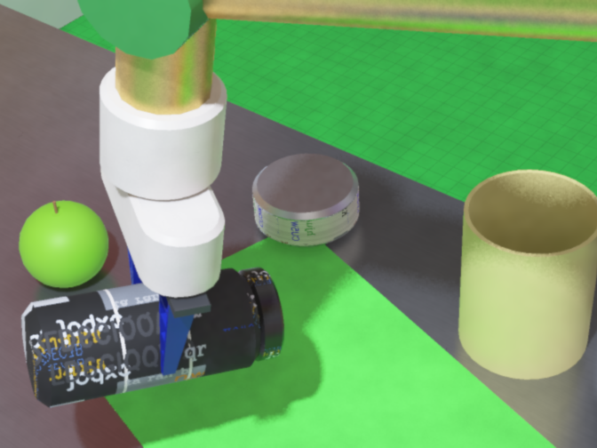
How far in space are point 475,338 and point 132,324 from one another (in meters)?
0.26

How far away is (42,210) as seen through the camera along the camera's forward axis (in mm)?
908

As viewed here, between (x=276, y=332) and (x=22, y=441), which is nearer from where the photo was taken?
(x=276, y=332)

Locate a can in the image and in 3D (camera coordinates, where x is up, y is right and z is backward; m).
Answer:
(306, 200), at (0.018, 0.006, -0.940)

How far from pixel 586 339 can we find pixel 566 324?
0.05m

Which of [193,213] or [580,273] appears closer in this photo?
[193,213]

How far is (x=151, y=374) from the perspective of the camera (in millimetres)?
698

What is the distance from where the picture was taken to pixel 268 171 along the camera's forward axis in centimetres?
97.2

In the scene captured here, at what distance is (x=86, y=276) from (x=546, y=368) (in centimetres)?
34.6

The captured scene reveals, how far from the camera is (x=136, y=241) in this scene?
61.9cm

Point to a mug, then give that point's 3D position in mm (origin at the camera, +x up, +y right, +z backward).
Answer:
(529, 292), at (-44, 149, -781)

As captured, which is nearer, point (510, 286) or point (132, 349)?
point (132, 349)

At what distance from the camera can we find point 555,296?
0.78 metres

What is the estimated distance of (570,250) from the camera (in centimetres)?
76.4

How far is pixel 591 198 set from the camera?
0.81 metres

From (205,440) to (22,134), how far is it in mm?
415

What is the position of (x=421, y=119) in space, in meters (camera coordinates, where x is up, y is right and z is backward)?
(0.195, 0.229, -2.249)

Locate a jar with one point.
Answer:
(128, 338)

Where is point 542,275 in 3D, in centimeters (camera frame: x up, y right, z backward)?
(-3.3, 15.5, -77.1)

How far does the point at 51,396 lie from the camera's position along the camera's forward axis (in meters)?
0.68
